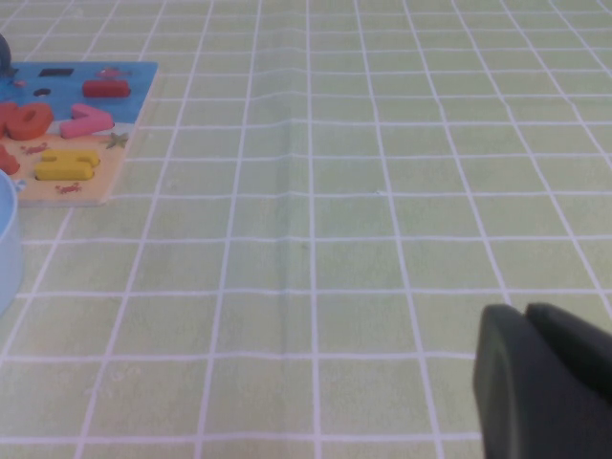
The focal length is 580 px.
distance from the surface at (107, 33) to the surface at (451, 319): 44.4cm
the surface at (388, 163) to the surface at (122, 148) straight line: 18.5cm
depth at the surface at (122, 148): 40.6cm
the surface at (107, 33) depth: 55.8cm
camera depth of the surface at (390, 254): 32.1cm
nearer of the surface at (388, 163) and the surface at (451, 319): the surface at (451, 319)
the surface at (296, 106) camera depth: 44.8cm
